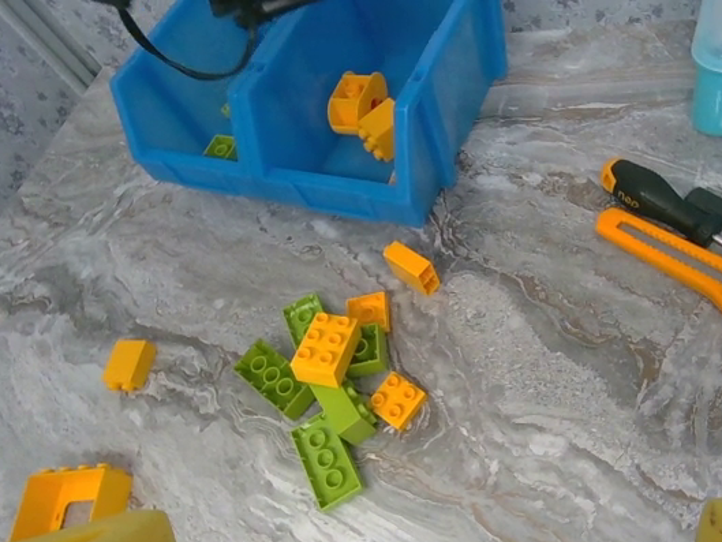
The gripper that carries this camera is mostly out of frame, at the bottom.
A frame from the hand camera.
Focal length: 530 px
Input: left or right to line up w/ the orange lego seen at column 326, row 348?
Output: Left.
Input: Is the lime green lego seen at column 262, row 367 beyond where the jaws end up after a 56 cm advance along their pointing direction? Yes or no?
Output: No.
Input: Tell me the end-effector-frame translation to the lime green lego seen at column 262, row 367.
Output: 12.6 cm left / 12.6 cm down / 28.1 cm forward.
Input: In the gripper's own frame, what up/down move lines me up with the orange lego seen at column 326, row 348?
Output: 9.5 cm down.
